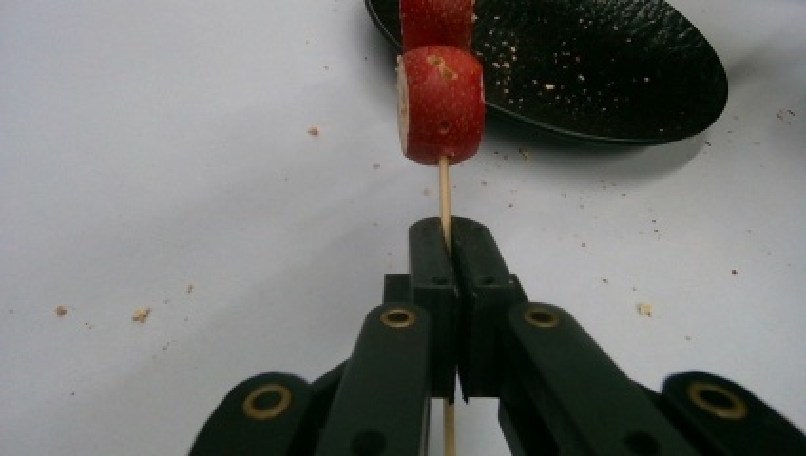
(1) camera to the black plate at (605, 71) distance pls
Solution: ~236 millimeters
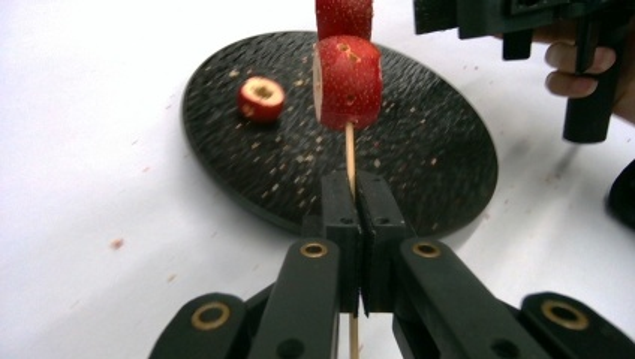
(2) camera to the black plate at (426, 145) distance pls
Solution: ~229 millimeters
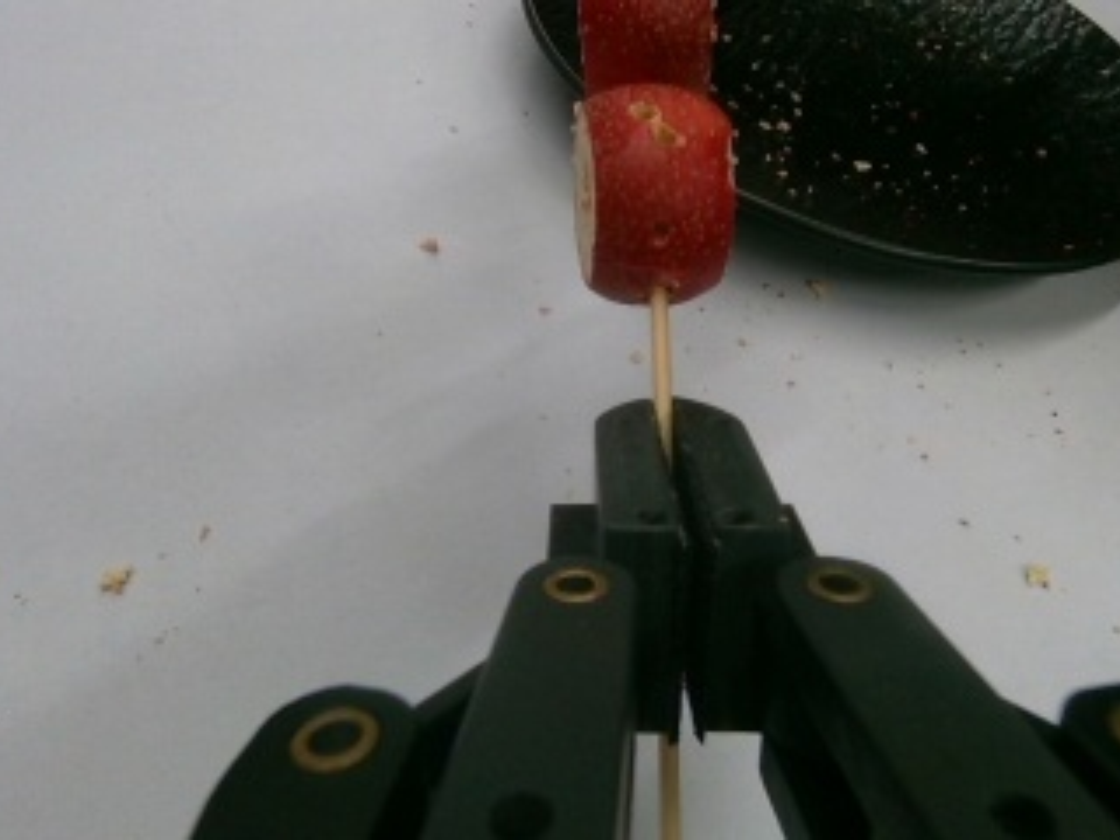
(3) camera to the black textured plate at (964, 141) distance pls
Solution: ~234 millimeters
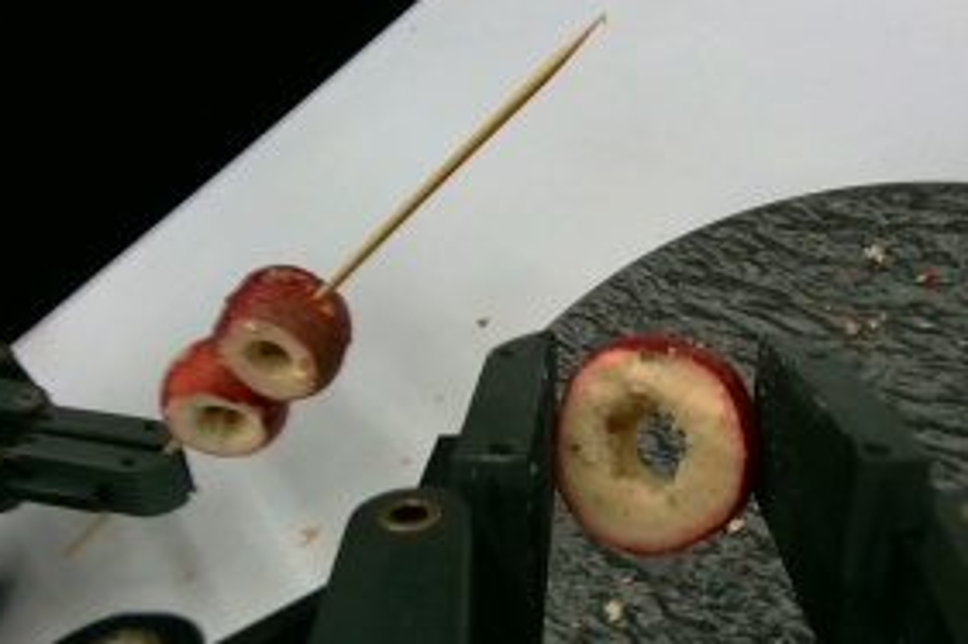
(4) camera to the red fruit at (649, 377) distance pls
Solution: ~84 millimeters
